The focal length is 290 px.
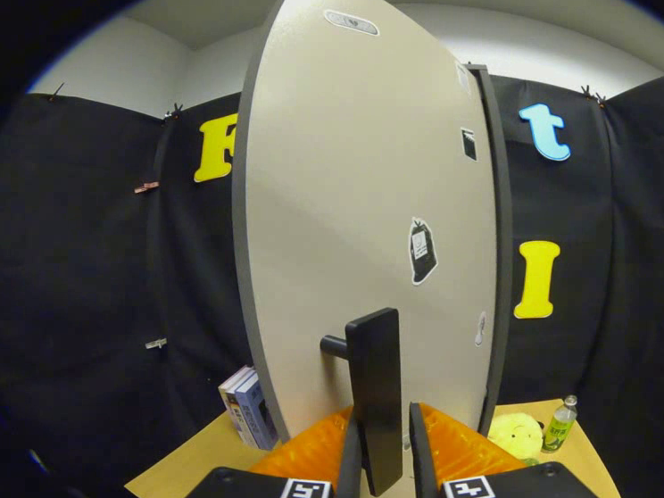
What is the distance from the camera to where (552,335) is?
906 mm

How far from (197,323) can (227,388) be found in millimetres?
485

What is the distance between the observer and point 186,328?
1.024 metres

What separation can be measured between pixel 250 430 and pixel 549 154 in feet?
4.861

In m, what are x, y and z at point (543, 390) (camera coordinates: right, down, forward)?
(0.926, 0.719, 0.909)

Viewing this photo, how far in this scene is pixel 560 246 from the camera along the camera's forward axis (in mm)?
889

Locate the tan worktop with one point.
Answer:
(186, 471)

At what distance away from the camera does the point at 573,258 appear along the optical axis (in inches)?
34.41

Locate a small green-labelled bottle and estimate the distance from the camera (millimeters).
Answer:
(560, 425), 407 millimeters

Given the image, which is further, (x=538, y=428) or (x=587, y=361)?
(x=587, y=361)

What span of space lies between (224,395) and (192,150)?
99.1 centimetres

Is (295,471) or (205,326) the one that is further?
(205,326)

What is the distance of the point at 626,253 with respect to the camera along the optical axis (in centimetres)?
72.0

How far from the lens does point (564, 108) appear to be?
32.84 inches

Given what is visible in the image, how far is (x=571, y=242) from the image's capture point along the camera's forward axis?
2.867 feet

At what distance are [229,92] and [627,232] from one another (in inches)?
70.28

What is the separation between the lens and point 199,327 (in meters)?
1.019

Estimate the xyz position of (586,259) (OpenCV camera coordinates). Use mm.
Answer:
(1016, 12, 855)

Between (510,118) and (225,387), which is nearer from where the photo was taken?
(225,387)
